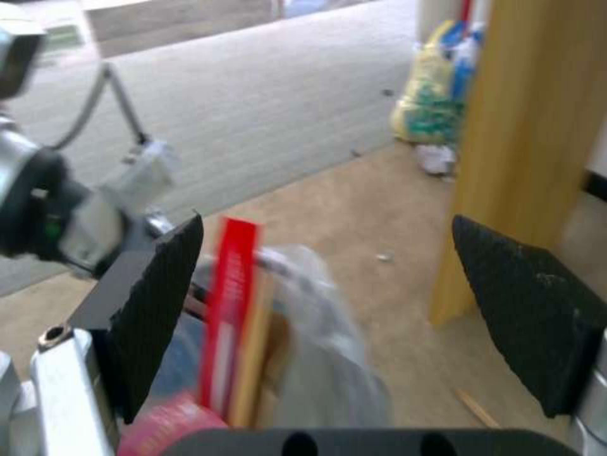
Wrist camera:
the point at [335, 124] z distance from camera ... 1.35 m
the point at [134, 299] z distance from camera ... 0.08 m
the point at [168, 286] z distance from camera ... 0.10 m
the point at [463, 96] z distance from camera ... 0.99 m
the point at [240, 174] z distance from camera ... 1.14 m
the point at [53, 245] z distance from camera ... 0.21 m
